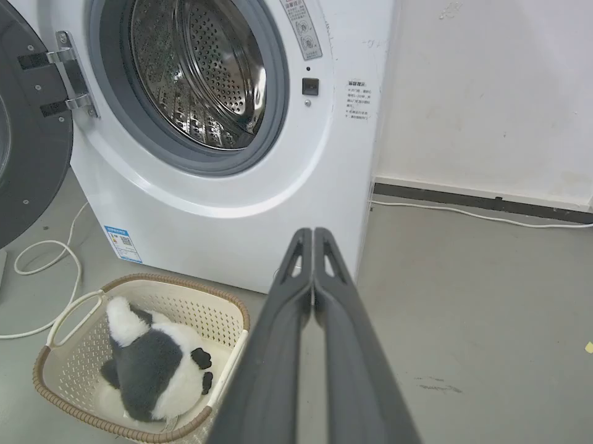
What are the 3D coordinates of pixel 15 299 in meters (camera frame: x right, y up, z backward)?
(-0.690, -0.190, -0.745)

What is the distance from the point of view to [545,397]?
1.699 feet

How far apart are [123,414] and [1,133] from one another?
0.49m

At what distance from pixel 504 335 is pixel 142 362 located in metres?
0.71

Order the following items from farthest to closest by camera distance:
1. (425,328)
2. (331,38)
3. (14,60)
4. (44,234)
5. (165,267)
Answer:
(44,234)
(165,267)
(425,328)
(14,60)
(331,38)

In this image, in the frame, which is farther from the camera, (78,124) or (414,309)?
(414,309)

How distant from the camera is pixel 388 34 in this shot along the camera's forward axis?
0.35 m

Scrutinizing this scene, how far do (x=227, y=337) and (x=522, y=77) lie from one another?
92.2 centimetres

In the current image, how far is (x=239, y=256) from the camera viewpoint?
0.64 m

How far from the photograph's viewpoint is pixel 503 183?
0.90 metres

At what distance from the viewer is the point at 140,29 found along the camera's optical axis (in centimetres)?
53.9

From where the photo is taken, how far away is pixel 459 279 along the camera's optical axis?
750 mm

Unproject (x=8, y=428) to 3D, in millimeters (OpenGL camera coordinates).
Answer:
(-511, -366, -510)

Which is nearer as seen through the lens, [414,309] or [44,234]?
[414,309]

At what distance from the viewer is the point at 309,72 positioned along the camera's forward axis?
0.42m

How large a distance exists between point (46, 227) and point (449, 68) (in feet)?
4.14

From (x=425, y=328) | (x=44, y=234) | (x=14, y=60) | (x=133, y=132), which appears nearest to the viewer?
(x=14, y=60)

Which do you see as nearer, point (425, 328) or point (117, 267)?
point (425, 328)

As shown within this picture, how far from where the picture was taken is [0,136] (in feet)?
1.55

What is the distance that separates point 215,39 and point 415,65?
543 millimetres

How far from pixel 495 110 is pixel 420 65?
23.2cm

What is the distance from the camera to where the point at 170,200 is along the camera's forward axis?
0.62m

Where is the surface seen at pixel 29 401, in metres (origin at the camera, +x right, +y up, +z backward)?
(-0.500, -0.335, -0.548)
